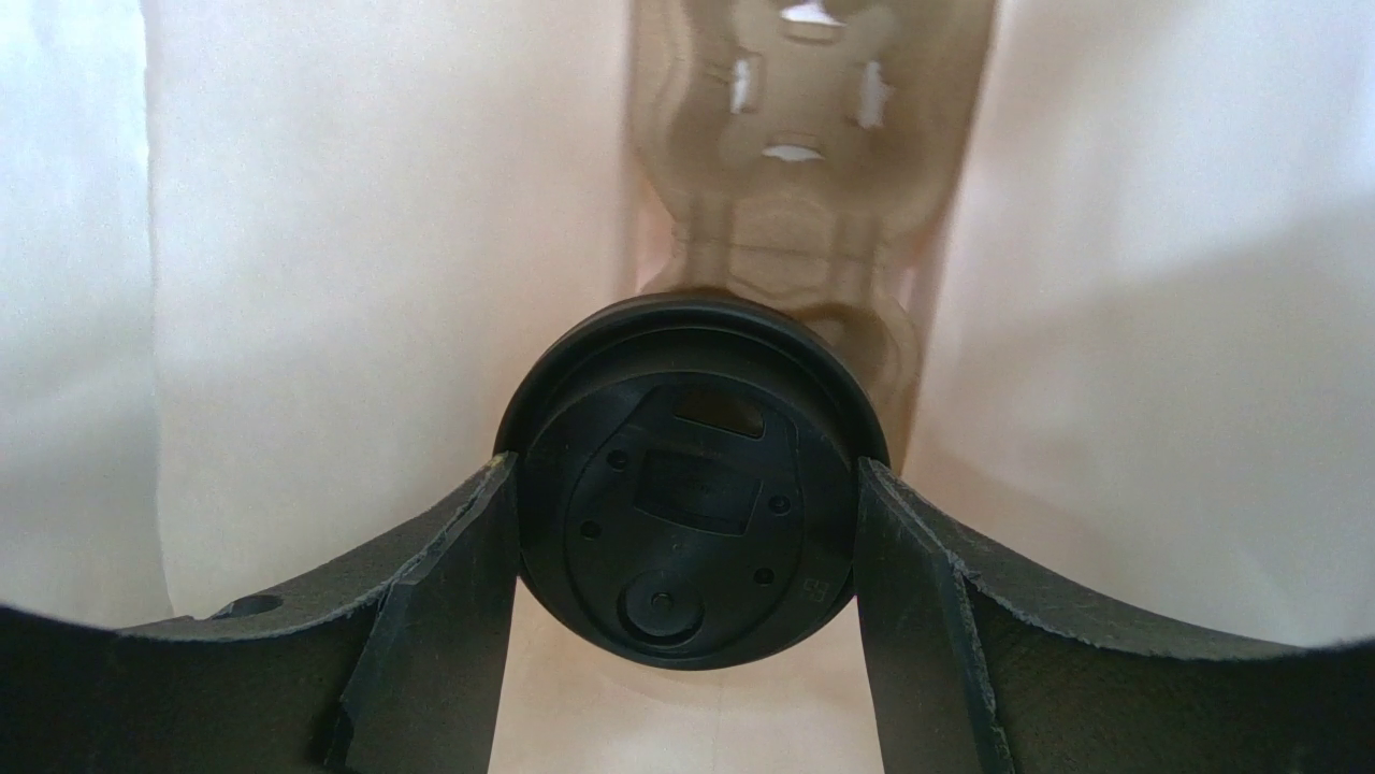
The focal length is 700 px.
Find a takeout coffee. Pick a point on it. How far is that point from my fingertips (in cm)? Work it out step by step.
Where the fingertips would meet: pixel (693, 483), depth ≈ 14.9 cm
Takeout coffee: pixel (679, 556), depth ≈ 14.1 cm
Forward = object depth − fingertip depth = 14.1 − 14.9 = -0.8 cm
Right of the fingertips ≈ -0.3 cm
Down from the fingertips ≈ 1.4 cm
Total distance = √(forward² + right² + down²) = √((-0.8)² + (-0.3)² + 1.4²) = 1.6 cm
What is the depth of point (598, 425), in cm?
13.4
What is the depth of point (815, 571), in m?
0.140
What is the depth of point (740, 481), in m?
0.137
